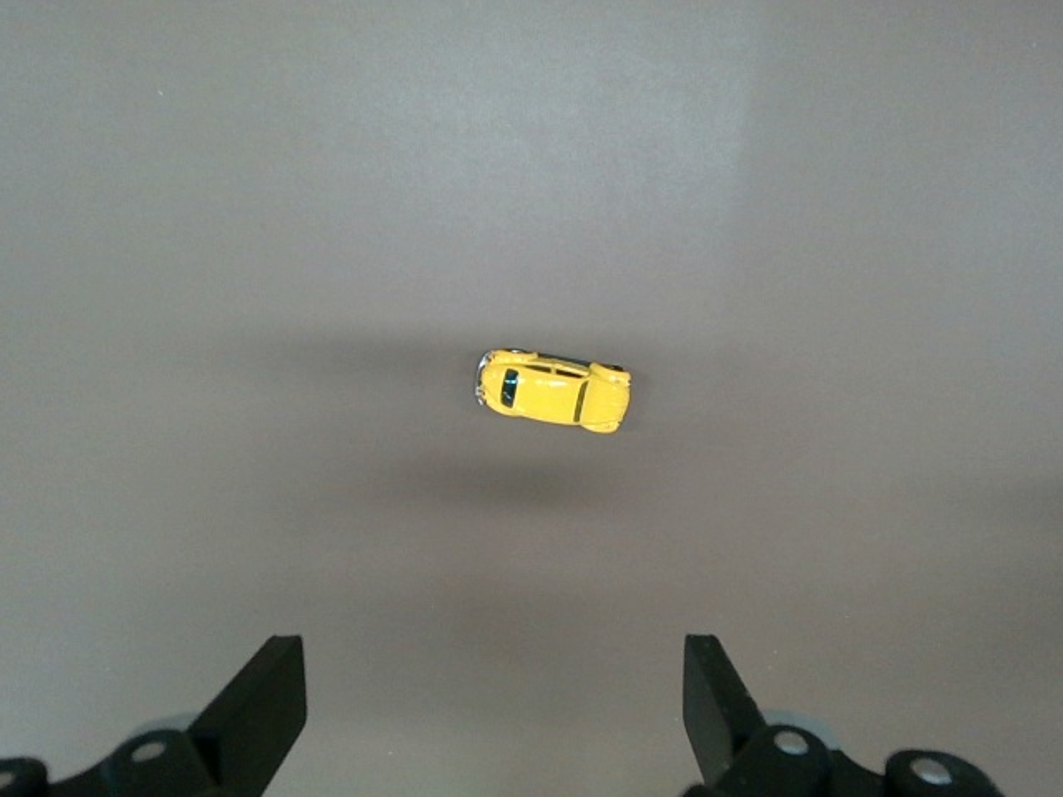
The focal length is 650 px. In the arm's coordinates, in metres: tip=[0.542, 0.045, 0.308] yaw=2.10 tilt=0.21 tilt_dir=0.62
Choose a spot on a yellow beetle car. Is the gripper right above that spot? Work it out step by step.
Yellow beetle car: at (552, 389)
Where the gripper would land: (512, 371)
Error right in the image ~ 0.027 m
Error up in the image ~ -0.012 m
Image right, in the arm's axes = (cos(yaw), sin(yaw)) = (cos(2.10), sin(2.10)) = (-0.505, 0.863)
Image up, in the arm's axes = (-sin(yaw), cos(yaw)) = (-0.863, -0.505)
Move = error right * image right + error up * image up = 0.027 * (-0.505, 0.863) + (-0.012) * (-0.863, -0.505) = (-0.003, 0.029) m
New position = tip + move = (0.542, 0.045) + (-0.003, 0.029) = (0.539, 0.074) m
Length of the move = sqrt((-0.003)**2 + 0.029**2) = 0.029 m
Lined up (within 0.02 m)? 0.029 >= 0.02, so no
